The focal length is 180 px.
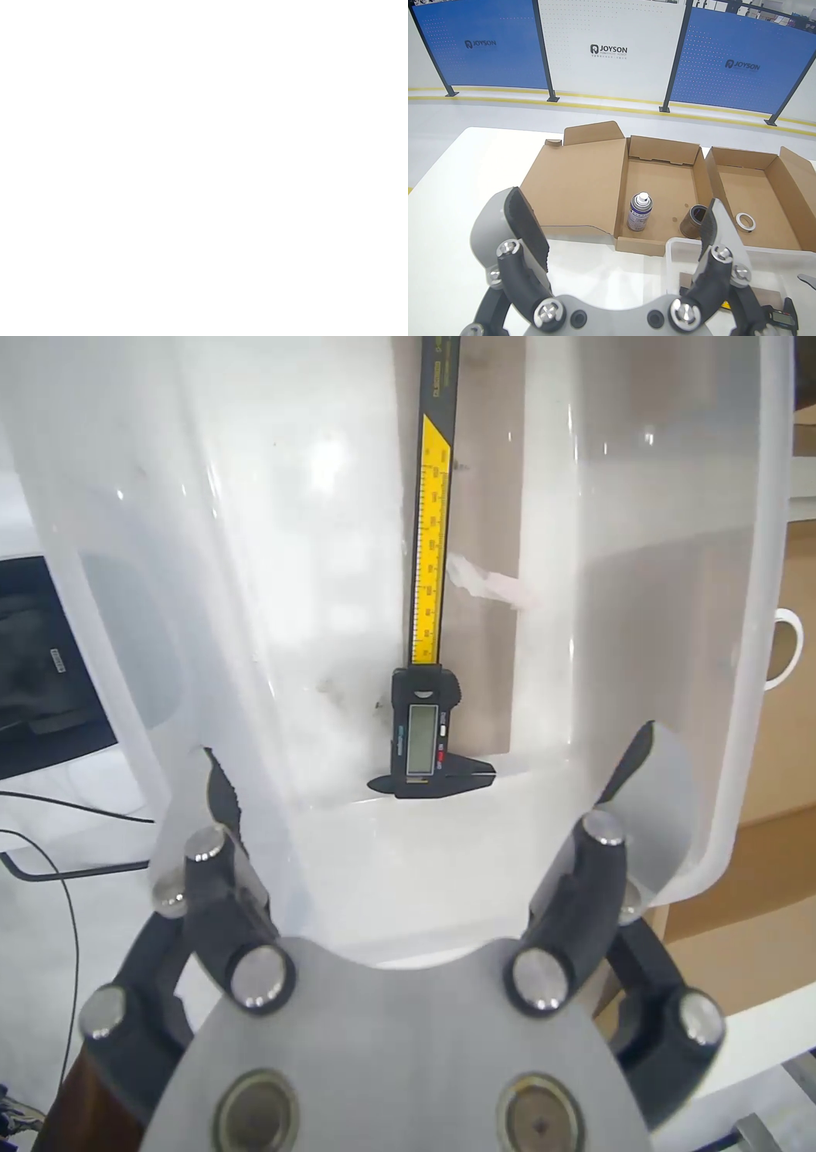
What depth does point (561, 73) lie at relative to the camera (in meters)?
2.36

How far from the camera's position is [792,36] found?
176.7 centimetres

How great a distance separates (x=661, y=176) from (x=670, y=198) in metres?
0.08

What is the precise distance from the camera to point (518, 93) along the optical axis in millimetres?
2584

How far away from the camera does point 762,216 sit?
1.468 feet

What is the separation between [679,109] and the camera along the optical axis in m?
2.47

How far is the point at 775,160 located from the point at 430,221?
951 millimetres

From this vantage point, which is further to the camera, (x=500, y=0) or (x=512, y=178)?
(x=500, y=0)

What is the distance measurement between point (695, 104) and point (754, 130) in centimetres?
80.0

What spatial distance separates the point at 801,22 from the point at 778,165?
2366 mm

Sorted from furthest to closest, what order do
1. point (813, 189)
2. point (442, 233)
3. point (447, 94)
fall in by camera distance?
point (447, 94), point (813, 189), point (442, 233)

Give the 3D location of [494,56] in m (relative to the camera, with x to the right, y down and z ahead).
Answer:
(-1.394, -1.330, 2.269)

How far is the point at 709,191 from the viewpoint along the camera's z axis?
43.1 cm

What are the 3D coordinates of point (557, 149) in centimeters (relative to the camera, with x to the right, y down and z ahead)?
(-17.0, -5.8, 58.5)

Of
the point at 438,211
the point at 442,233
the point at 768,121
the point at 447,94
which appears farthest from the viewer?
the point at 447,94

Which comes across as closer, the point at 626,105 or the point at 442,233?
the point at 442,233

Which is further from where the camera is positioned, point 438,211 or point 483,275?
point 438,211

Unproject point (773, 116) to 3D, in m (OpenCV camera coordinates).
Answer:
(2.151, -0.699, 2.360)

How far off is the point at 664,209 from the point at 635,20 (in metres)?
2.15

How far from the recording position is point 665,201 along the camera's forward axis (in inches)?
18.62

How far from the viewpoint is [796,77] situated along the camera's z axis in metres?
2.02

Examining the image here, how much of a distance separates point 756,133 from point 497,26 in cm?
318.7

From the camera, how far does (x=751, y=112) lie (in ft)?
7.96
